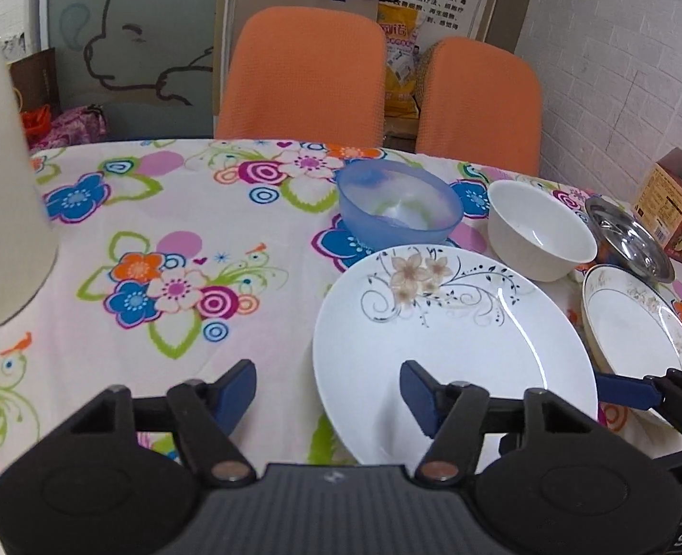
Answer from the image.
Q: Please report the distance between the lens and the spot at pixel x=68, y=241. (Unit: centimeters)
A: It's roughly 23.0cm from the lens.
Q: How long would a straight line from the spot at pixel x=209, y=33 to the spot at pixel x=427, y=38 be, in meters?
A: Just about 0.788m.
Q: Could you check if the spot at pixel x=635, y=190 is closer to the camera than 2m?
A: yep
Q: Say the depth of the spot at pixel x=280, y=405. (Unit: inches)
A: It's 7.0in away.
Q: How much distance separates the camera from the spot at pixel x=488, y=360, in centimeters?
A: Close to 21.6cm.
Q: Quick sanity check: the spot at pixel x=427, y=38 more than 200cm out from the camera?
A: nope
